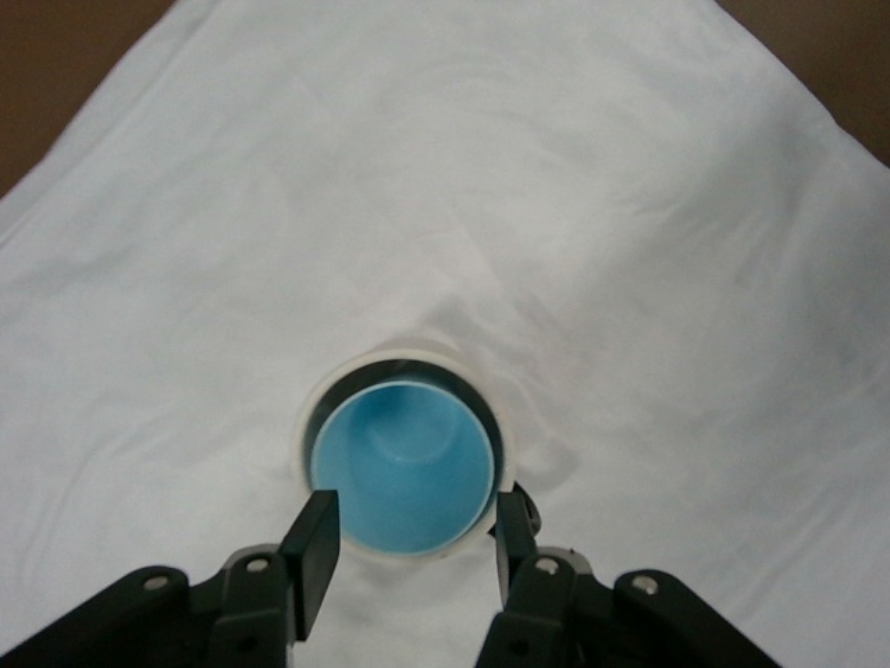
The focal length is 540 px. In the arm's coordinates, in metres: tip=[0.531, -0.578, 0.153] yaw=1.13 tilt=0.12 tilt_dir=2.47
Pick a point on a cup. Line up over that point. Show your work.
Cup: pixel (399, 466)
Spot straight below the gripper: (423, 475)
Gap right in the picture ≈ -0.012 m
Gap up in the picture ≈ 0.003 m
Picture right, in the arm's axes = (cos(yaw), sin(yaw)) = (cos(1.13), sin(1.13)) = (0.427, 0.904)
Picture up, in the arm's axes = (-sin(yaw), cos(yaw)) = (-0.904, 0.427)
Move = gap right * picture right + gap up * picture up = -0.012 * (0.427, 0.904) + 0.003 * (-0.904, 0.427) = (-0.008, -0.010) m
New position = tip + move = (0.531, -0.578) + (-0.008, -0.010) = (0.523, -0.588) m
Distance to move = sqrt((-0.008)^2 + (-0.010)^2) = 0.013 m
Lined up before moving (within 0.02 m)? 0.013 < 0.02, so yes
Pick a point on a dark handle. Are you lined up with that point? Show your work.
Dark handle: pixel (520, 498)
Spot straight below the gripper: (423, 475)
Gap right in the picture ≈ 0.030 m
Gap up in the picture ≈ 0.015 m, after correcting for the viewing angle (in raw pixels, the point is below the landing spot)
Picture right, in the arm's axes = (cos(yaw), sin(yaw)) = (cos(1.13), sin(1.13)) = (0.427, 0.904)
Picture up, in the arm's axes = (-sin(yaw), cos(yaw)) = (-0.904, 0.427)
Move = gap right * picture right + gap up * picture up = 0.030 * (0.427, 0.904) + 0.015 * (-0.904, 0.427) = (-0.001, 0.034) m
New position = tip + move = (0.531, -0.578) + (-0.001, 0.034) = (0.530, -0.544) m
Distance to move = sqrt((-0.001)^2 + 0.034^2) = 0.034 m
Lined up (within 0.02 m)? 0.034 >= 0.02, so no
